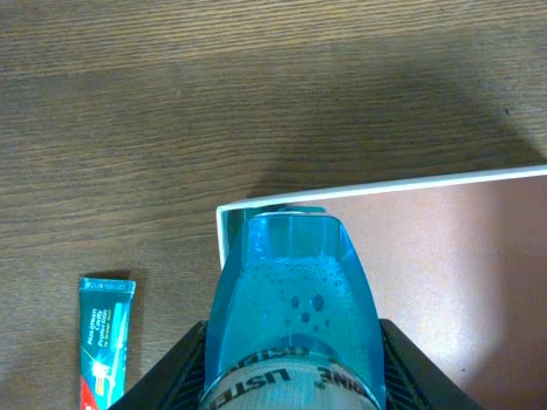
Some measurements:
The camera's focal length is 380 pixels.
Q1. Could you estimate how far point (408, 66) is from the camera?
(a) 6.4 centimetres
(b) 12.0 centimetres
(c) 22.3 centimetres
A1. c

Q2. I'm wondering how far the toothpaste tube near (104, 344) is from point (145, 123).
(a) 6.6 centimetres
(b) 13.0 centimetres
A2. b

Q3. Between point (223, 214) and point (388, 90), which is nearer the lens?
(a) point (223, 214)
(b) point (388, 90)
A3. a

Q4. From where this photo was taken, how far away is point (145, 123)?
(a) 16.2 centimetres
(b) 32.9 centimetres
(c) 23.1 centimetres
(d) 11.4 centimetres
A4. c

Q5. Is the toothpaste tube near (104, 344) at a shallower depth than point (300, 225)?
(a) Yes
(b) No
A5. b

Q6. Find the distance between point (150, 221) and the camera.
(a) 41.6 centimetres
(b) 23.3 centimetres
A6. b

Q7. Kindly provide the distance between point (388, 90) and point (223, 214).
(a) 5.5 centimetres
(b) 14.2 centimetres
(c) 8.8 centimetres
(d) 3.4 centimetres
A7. b

